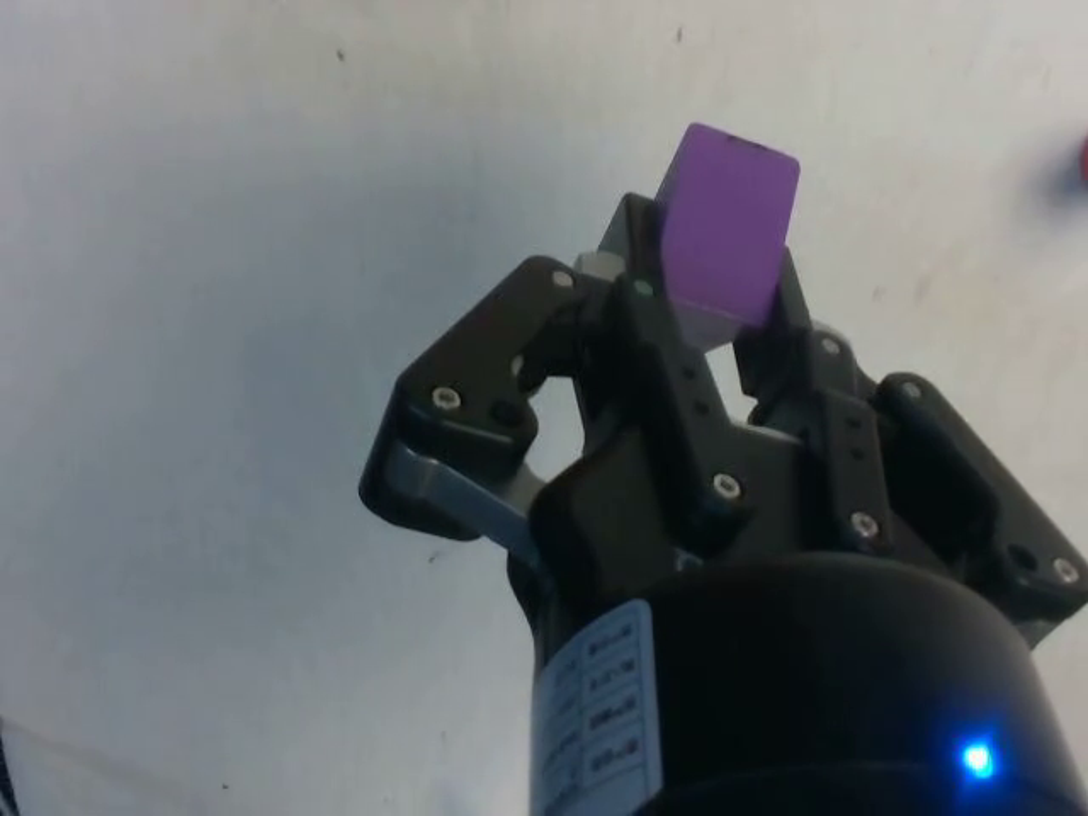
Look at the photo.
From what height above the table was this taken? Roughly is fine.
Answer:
~37 centimeters
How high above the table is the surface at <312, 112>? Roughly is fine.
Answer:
~0 centimeters
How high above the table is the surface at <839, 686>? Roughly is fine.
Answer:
~29 centimeters
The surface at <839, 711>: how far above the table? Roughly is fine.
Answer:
~30 centimeters
